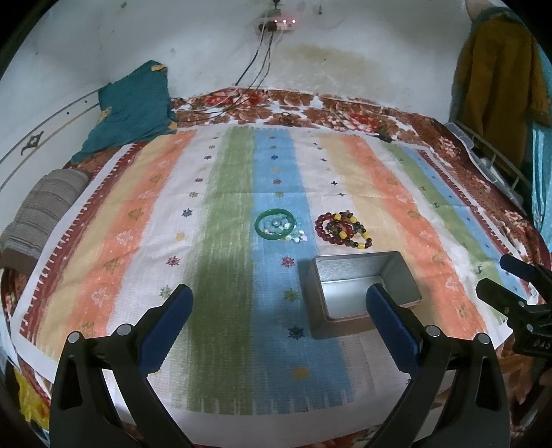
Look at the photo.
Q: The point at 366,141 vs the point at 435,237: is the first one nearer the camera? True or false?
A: false
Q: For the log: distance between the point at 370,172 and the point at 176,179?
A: 0.53m
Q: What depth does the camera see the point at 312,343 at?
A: 0.24m
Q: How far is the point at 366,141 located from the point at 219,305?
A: 0.76m
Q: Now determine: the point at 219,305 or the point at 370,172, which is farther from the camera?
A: the point at 370,172
